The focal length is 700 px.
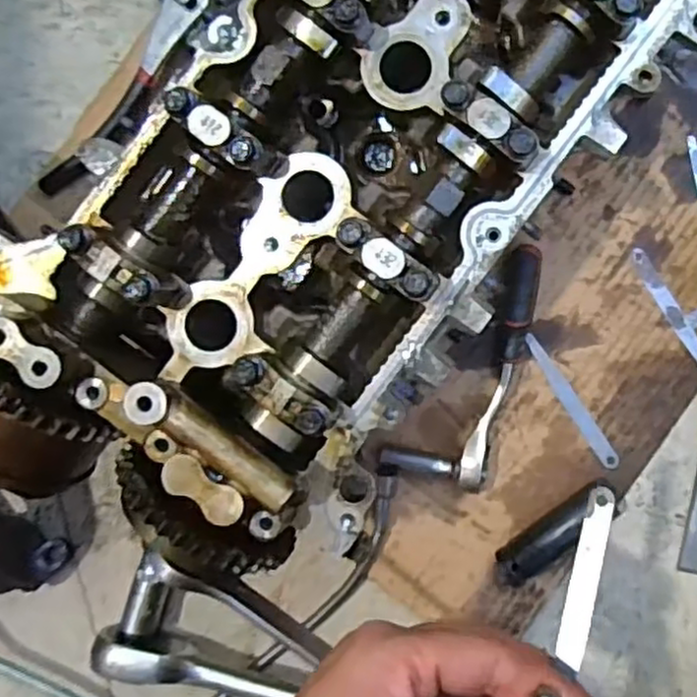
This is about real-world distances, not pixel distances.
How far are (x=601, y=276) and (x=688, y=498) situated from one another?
149 mm

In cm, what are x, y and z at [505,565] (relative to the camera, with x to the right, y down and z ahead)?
(9.7, 12.7, 42.0)

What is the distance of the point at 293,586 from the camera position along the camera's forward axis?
47.7 cm

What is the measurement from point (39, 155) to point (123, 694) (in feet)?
1.173

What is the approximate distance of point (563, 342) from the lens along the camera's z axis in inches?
16.73

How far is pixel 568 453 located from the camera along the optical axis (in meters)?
0.430

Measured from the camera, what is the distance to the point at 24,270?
367 millimetres

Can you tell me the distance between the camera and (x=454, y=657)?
0.845 feet

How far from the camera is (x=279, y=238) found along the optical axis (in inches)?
13.39

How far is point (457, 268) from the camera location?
1.055 feet

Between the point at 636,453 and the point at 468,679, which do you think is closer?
the point at 468,679

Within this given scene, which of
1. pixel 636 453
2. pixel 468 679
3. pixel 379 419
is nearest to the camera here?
pixel 468 679

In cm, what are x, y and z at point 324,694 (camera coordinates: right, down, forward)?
(-0.4, 11.5, 25.5)

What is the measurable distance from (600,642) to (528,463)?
11.6 cm

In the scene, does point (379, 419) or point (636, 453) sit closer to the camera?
point (379, 419)

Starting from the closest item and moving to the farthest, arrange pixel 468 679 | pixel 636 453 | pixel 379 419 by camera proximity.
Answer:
pixel 468 679 < pixel 379 419 < pixel 636 453

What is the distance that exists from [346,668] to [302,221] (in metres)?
0.188

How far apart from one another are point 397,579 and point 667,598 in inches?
6.63

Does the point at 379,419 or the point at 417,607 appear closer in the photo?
the point at 379,419

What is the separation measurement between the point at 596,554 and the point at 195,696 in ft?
1.088

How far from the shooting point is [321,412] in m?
0.320

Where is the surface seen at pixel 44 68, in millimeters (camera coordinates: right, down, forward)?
(-195, -190, 504)

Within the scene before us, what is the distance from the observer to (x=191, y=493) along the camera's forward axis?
316 millimetres
